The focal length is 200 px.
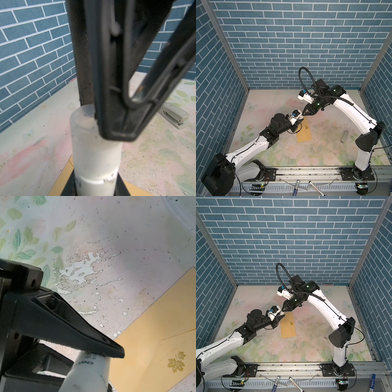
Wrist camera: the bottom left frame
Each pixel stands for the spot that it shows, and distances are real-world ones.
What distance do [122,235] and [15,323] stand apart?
30.6cm

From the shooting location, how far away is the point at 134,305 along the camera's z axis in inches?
14.06

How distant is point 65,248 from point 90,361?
0.331 meters

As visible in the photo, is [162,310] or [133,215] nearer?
[162,310]

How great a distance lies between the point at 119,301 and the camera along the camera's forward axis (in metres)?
0.366

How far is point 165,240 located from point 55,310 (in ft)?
0.890

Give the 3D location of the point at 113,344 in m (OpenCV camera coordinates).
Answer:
(0.011, 0.035, 0.145)

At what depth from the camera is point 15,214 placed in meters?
0.479

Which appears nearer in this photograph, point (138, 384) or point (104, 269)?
point (138, 384)

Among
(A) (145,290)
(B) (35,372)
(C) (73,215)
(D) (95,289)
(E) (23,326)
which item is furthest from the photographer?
(C) (73,215)

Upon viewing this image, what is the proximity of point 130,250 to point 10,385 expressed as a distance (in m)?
0.307

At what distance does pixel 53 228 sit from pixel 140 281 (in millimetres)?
225

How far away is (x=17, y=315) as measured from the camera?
0.119 meters

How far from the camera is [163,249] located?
0.358m

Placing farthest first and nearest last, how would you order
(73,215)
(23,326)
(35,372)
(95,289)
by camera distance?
(73,215) > (95,289) > (35,372) > (23,326)

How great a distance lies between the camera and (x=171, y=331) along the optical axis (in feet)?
1.088

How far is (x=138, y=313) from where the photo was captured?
1.157 ft

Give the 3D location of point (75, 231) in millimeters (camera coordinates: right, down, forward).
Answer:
(-50, -121, 417)

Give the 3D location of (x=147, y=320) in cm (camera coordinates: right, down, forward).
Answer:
(8.1, 4.4, 34.6)

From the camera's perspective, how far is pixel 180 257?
0.348 metres

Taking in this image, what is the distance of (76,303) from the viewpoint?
1.284ft

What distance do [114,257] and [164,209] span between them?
112 mm

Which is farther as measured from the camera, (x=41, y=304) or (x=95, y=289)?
(x=95, y=289)
